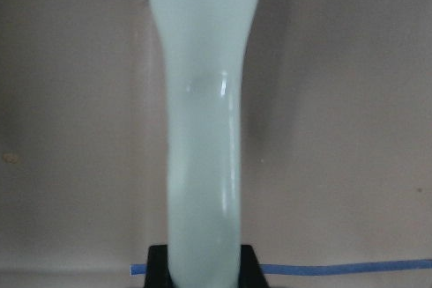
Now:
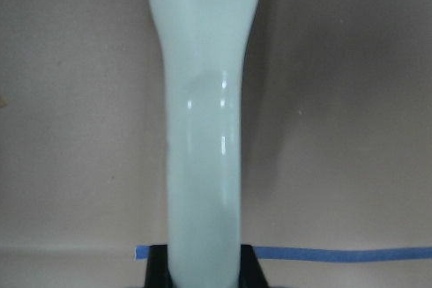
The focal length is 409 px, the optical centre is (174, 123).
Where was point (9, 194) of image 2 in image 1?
[23, 227]
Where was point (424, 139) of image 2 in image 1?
[374, 179]
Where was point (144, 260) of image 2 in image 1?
[139, 274]
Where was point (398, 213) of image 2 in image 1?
[356, 238]
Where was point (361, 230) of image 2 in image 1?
[324, 252]
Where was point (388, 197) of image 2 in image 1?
[346, 226]
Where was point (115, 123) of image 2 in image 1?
[107, 173]
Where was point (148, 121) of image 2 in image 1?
[135, 171]
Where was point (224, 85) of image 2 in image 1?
moved
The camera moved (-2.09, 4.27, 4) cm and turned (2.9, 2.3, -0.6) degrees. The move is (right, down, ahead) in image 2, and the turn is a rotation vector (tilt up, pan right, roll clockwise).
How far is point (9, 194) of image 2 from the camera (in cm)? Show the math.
Match in image 1: (23, 227)
Lens distortion: small
Corrected for the turn = (23, 227) rotated by (-2.9, -2.3, 0.6) degrees = (0, 249)
Disparity in y = 249 - 194 = 55 px
Pixels from centre = 249 - 123 = 126 px
Depth = (focal length * move down - pixels from centre * move ahead) / disparity = (409 * 4.27 - 126 * 4) / 55 = (1746.43 - 504) / 55 = 1242.43 / 55 = 22.6 cm
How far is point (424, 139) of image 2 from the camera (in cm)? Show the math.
Match in image 1: (374, 179)
Lens distortion: small
Corrected for the turn = (374, 179) rotated by (-2.9, -2.3, 0.6) degrees = (355, 201)
Disparity in x = 355 - 424 = -69 px
Pixels from centre = 355 - 174 = 181 px
Depth = (focal length * move right - pixels from centre * move ahead) / disparity = (409 * (-2.09) - 181 * 4) / (-69) = (-854.81 - 724) / (-69) = -1578.81 / (-69) = 22.9 cm
